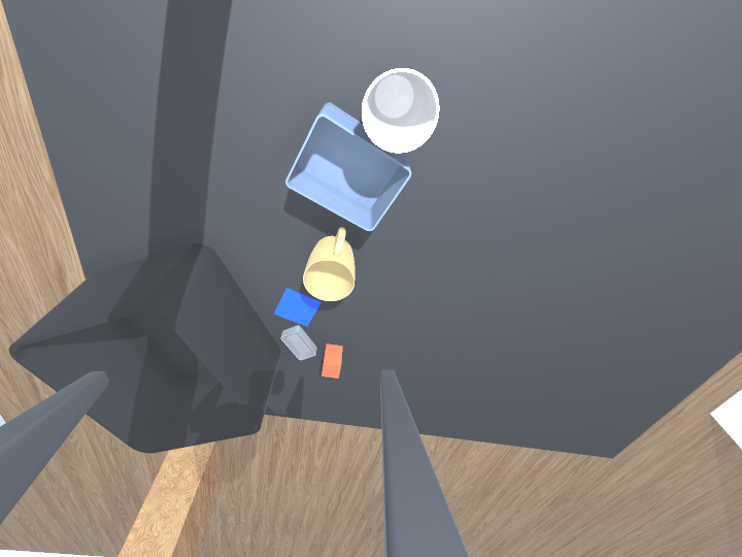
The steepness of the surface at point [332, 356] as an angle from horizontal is 90 degrees.
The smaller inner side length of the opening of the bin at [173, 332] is 22.4 centimetres.
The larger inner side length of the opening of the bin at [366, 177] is 11.5 centimetres.
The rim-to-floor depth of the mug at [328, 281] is 7.4 centimetres.
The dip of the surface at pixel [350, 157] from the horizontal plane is 0 degrees.
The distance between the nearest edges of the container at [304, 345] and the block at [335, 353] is 1.6 centimetres.
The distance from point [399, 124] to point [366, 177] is 8.6 centimetres.
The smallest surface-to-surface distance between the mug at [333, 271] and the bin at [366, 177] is 2.8 centimetres.
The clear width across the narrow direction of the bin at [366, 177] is 8.7 centimetres.
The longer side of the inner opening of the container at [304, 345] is 6.4 centimetres.
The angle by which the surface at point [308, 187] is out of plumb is 0 degrees.
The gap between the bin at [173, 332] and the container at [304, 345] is 2.3 centimetres.
